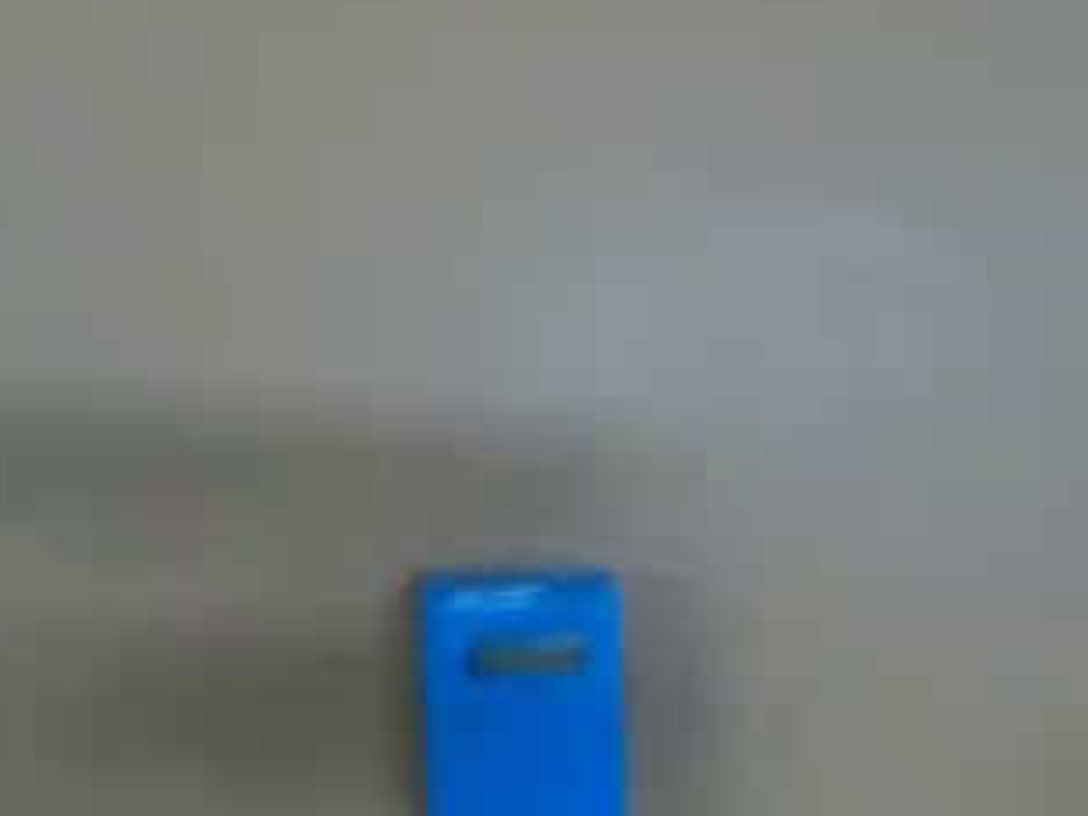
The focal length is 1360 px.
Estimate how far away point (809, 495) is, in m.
0.386
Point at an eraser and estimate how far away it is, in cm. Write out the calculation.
Pixel: (530, 772)
Endpoints: (423, 786), (630, 776)
Apparent size = √((630 - 423)² + (786 - 776)²) = 207 px
Real size ≈ 5.4 cm
Depth = focal length × real size / apparent size = 1360 × 5.4 / 207 = 35.5 cm
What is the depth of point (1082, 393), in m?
0.387
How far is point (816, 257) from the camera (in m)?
0.386
